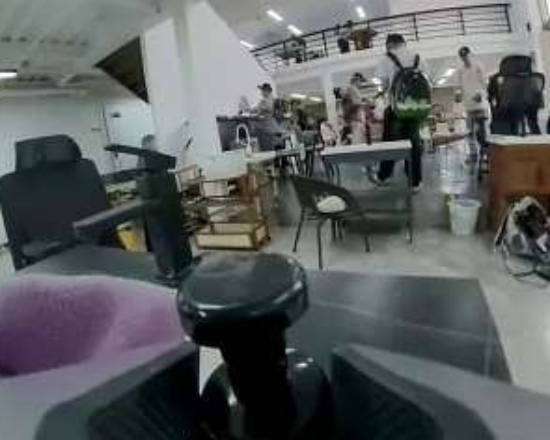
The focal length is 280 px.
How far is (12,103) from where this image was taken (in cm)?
357.2

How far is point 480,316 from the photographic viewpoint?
225 millimetres

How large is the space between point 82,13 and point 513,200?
15.785 ft

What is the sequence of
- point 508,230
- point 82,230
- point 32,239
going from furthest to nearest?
1. point 508,230
2. point 32,239
3. point 82,230

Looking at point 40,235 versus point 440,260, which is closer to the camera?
point 40,235

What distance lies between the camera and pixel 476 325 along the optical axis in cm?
21.6

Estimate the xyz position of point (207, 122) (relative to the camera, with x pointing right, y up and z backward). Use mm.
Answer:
(-758, 1112, -3037)

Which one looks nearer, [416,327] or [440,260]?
[416,327]

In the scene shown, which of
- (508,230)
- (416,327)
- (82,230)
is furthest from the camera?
(508,230)

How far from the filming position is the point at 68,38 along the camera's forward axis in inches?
118.34

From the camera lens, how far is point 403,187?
2327 millimetres

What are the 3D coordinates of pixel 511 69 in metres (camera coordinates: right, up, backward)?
(1.964, 1.207, -1.766)

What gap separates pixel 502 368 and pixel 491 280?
1.719m

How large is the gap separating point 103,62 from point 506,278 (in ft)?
18.880

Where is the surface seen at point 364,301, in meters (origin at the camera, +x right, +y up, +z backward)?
(0.094, -0.085, -0.287)

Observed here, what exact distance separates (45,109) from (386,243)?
5.936 meters

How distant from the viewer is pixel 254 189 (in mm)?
2551

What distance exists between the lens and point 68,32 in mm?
2864

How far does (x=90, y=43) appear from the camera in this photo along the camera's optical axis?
3317 mm

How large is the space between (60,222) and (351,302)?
1388 millimetres

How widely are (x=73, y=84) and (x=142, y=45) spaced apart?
246.4cm

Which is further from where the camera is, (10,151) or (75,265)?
(10,151)

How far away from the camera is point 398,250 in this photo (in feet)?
6.716
